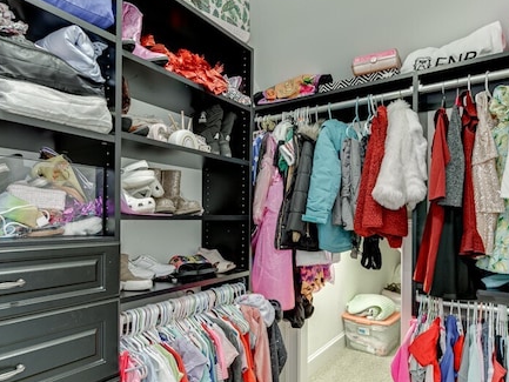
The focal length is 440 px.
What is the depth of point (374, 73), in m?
1.98
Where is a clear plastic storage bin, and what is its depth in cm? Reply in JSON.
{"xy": [38, 194], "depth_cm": 130.8}
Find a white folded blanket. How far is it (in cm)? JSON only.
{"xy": [457, 49], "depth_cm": 181.9}
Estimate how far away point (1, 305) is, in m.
1.18
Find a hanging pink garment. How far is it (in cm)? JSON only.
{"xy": [270, 256], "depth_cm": 206.5}
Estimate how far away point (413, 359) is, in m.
1.86
